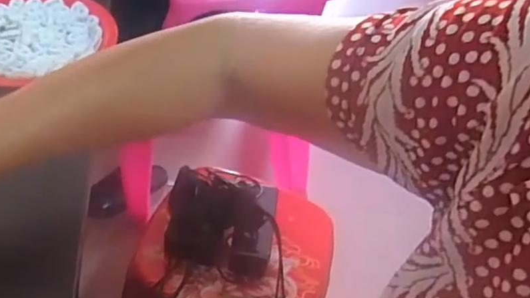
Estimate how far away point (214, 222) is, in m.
0.695
